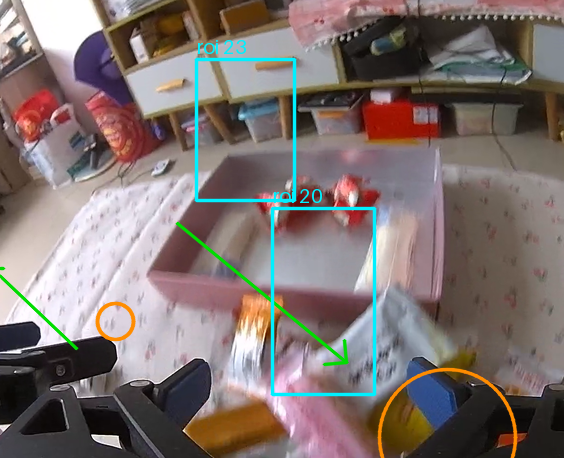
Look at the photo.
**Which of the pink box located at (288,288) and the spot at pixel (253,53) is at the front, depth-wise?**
the pink box located at (288,288)

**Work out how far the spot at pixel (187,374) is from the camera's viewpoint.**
~106 mm

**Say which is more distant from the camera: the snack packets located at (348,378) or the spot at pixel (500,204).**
the spot at pixel (500,204)

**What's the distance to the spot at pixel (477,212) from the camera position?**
~327 mm

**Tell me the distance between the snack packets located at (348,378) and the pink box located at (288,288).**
~80 mm

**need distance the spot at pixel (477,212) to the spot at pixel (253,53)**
~888 mm

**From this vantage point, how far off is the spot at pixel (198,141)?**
~1363 mm

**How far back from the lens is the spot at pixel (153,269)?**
~322 mm

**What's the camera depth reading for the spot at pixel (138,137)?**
~1446 mm

